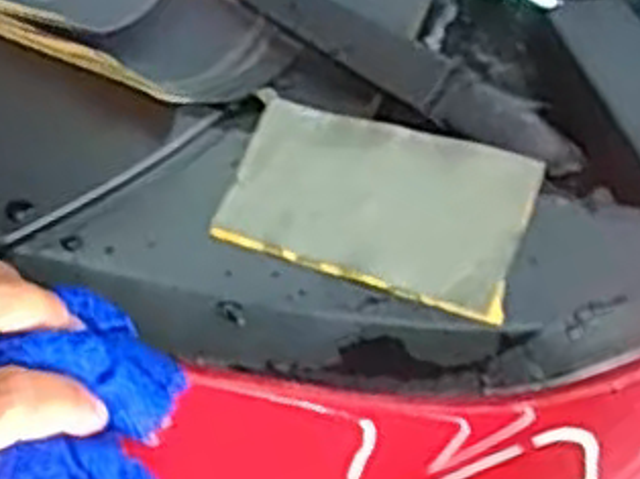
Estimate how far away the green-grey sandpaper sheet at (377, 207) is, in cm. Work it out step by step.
Edge pixels: (236, 168), (519, 249)
True span ≈ 11.8 cm
Span in the image = √((519 - 236)² + (249 - 168)²) = 294 px
Focal length ≈ 1220 px
Distance = focal length × true span / span in the image = 1220 × 11.8 / 294 = 49.0 cm
